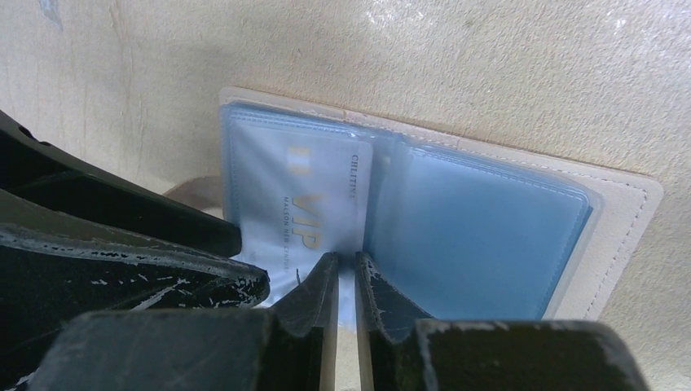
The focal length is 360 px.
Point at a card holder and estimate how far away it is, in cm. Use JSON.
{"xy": [466, 221], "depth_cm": 11.7}
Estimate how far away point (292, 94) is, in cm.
14.0
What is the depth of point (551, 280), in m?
0.115
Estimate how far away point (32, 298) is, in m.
0.085
